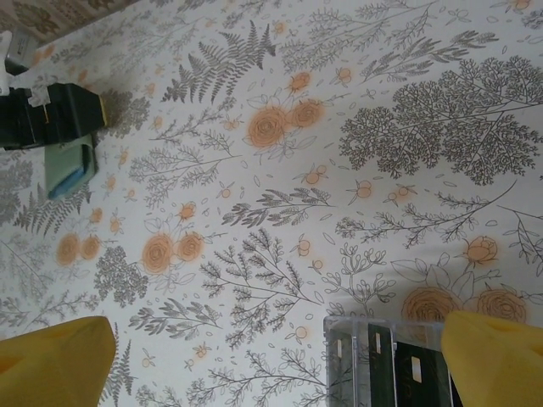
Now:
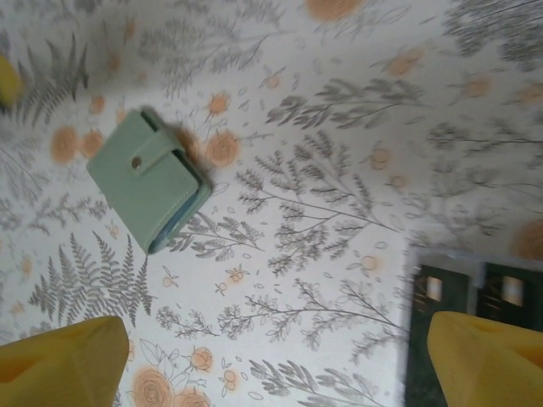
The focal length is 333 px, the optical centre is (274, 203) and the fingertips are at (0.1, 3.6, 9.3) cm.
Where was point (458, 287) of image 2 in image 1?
[349, 345]
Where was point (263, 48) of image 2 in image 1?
[218, 168]
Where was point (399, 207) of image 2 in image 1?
[320, 284]
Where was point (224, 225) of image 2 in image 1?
[191, 308]
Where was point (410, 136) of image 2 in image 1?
[323, 229]
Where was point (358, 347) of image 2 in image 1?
out of view
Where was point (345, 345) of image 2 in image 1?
[288, 406]
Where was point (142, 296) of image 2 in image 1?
[125, 377]
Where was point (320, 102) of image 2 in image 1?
[259, 206]
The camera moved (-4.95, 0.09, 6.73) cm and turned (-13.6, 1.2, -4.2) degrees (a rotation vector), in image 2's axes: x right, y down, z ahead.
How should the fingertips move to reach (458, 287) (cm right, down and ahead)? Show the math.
Same point in image 1: (349, 345)
Lens distortion: small
Corrected for the turn = (349, 345) rotated by (13.6, -1.2, 4.2) degrees = (330, 263)
Disparity in x = 330 - 458 = -128 px
Pixels from centre = 330 - 274 = 56 px
Depth = (focal length · move right - pixels from centre · move ahead) / disparity = (333 · (-4.95) - 56 · 6.73) / (-128) = (-1648.35 - 376.88) / (-128) = -2025.23 / (-128) = 15.8 cm
Right of the camera = (x - centre x) · depth / focal length = (458 - 274) · 15.8 / 333 = 8.7 cm
Down from the camera = (y - centre y) · depth / focal length = (287 - 203) · 15.8 / 333 = 4.0 cm
Offset = (right, down, depth) - fingertips = (8.7, 4.0, 15.8) - (0.1, 3.6, 9.3) = (8.6, 0.4, 6.5) cm
Between the fingers? no
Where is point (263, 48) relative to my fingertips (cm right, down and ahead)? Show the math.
Same point in image 1: (218, 168)
Lens distortion: small
Corrected for the turn = (218, 168) rotated by (13.6, -1.2, 4.2) degrees = (213, 80)
Disparity in x = 213 - 263 = -50 px
Pixels from centre = 213 - 274 = -61 px
Depth = (focal length · move right - pixels from centre · move ahead) / disparity = (333 · (-4.95) - (-61) · 6.73) / (-50) = (-1648.35 - (-410.53)) / (-50) = -1237.82 / (-50) = 24.8 cm
Right of the camera = (x - centre x) · depth / focal length = (263 - 274) · 24.8 / 333 = -0.8 cm
Down from the camera = (y - centre y) · depth / focal length = (48 - 203) · 24.8 / 333 = -11.5 cm
Offset = (right, down, depth) - fingertips = (-0.8, -11.5, 24.8) - (0.1, 3.6, 9.3) = (-0.9, -15.1, 15.5) cm
Between the fingers? no
